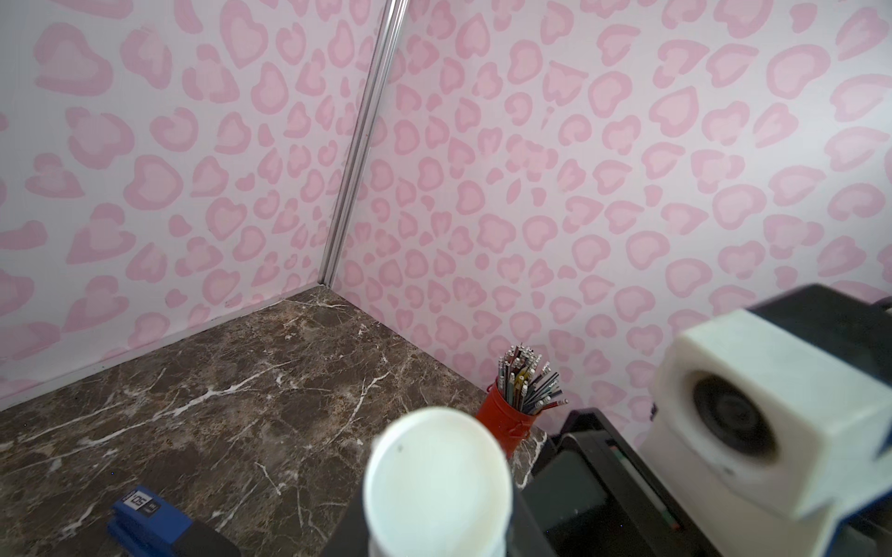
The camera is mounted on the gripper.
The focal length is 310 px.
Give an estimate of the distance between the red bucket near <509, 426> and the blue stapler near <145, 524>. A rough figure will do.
472 mm.
